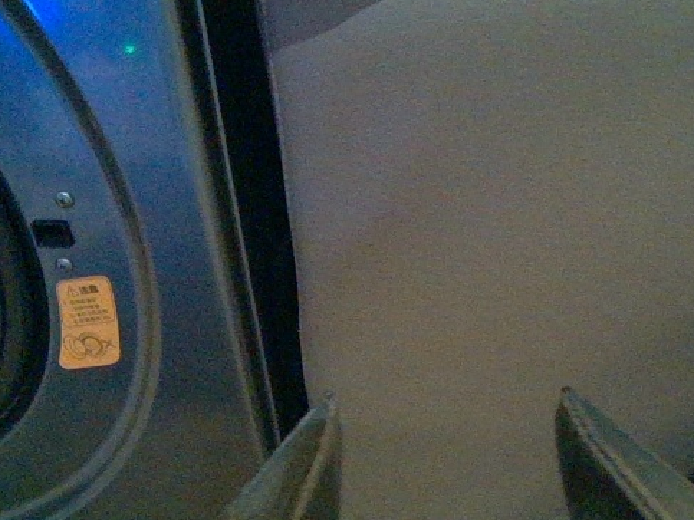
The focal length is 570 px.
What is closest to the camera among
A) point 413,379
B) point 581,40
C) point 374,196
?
point 581,40

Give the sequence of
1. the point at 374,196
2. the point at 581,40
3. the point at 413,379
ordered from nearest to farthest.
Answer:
the point at 581,40 < the point at 374,196 < the point at 413,379

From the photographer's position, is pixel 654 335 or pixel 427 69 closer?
pixel 427 69

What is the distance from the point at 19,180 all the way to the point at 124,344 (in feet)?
0.342

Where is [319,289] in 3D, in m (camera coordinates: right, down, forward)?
(-0.015, 0.017, 0.334)

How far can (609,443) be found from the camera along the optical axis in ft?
0.258

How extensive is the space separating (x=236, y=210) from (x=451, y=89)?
126 millimetres

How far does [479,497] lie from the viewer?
0.413 meters

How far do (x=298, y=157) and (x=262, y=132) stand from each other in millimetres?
26

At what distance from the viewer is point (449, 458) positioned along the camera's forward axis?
1.294 feet

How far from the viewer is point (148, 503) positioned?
0.400 metres

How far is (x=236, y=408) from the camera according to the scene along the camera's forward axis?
1.162ft

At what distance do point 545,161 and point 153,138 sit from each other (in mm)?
189

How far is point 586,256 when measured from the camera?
306 millimetres

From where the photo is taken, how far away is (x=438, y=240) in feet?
1.015

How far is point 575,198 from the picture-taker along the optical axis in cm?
29.0

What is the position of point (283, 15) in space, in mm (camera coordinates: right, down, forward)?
(-28, -111, 264)

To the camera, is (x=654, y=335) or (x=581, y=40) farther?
(x=654, y=335)

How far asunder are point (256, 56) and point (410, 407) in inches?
9.11

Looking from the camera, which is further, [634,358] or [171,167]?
[634,358]

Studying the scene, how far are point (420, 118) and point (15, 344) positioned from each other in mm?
267

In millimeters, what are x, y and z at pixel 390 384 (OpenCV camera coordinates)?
(28, 80, 364)

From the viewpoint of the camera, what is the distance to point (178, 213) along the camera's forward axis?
291 mm
